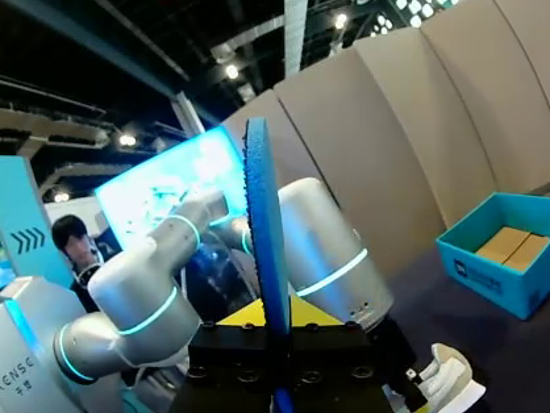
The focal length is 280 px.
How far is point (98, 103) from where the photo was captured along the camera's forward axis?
4.584 meters

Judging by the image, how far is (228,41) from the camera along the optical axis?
490.7cm

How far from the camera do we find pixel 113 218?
162.1 centimetres

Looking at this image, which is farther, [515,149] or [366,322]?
[515,149]

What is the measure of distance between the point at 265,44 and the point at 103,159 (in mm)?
4484

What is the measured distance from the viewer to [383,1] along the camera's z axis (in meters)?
4.472

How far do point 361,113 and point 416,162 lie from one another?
52.7 centimetres

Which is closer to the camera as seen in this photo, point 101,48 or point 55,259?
point 55,259

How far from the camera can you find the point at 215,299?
7.278 feet

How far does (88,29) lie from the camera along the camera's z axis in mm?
2876

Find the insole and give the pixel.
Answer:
[263,226]

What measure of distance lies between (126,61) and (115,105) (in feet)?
4.457

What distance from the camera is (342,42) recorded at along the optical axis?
5901 mm

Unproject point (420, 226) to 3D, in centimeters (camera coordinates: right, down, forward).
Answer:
(108.2, 16.1, 186.7)

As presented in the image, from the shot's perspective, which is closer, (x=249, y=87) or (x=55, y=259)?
(x=55, y=259)

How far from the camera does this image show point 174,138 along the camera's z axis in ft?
20.141

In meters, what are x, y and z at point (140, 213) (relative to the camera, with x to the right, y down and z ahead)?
(-0.900, 0.055, 1.699)

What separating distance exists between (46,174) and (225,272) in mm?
4922
